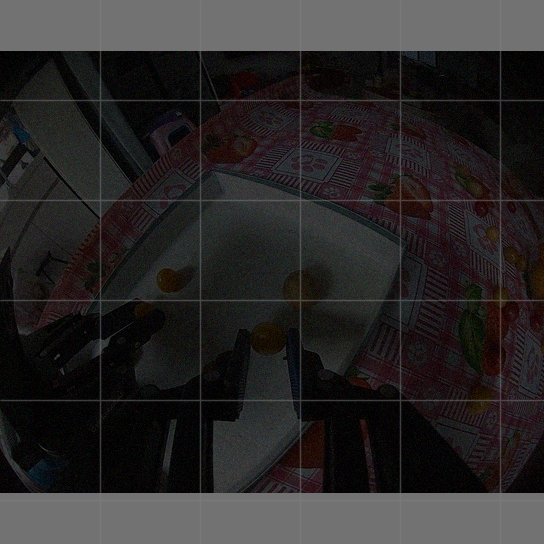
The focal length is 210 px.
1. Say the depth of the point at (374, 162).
218 mm
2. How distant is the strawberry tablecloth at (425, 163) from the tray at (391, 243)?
222 mm
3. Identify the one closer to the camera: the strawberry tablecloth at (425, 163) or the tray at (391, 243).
The tray
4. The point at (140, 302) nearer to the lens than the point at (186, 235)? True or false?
True
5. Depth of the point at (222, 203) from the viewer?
221 mm
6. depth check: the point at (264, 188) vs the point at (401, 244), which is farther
The point at (264, 188)
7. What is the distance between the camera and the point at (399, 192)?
188 mm
